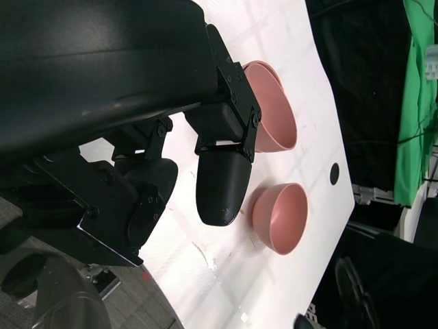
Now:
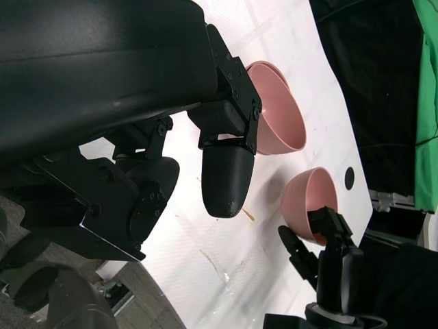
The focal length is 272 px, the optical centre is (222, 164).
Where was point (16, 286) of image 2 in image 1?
[3, 273]
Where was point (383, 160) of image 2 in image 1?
[367, 156]
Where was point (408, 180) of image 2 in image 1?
[389, 176]
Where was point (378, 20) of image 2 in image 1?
[369, 20]
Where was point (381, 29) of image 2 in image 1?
[372, 28]
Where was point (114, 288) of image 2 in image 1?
[101, 275]
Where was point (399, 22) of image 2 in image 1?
[389, 23]
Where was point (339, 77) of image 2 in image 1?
[329, 73]
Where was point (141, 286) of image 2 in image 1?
[127, 272]
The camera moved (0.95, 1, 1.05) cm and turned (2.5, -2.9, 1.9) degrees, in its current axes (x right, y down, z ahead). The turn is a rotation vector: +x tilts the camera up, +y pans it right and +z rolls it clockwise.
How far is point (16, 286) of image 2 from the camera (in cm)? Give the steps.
In image 1: (3, 273)
Lens distortion: small
Corrected for the turn = (3, 273) rotated by (-2.5, 2.9, -1.9) degrees = (25, 289)
Parallax in x = 25 - 16 = 9 px, too small to triangulate
Depth ~ 55.4 cm
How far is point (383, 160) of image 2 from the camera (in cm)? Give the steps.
In image 1: (367, 156)
Lens distortion: small
Corrected for the turn = (367, 156) rotated by (-2.5, 2.9, -1.9) degrees = (385, 163)
Parallax in y = 163 - 160 = 3 px, too small to triangulate
Depth ~ 100.6 cm
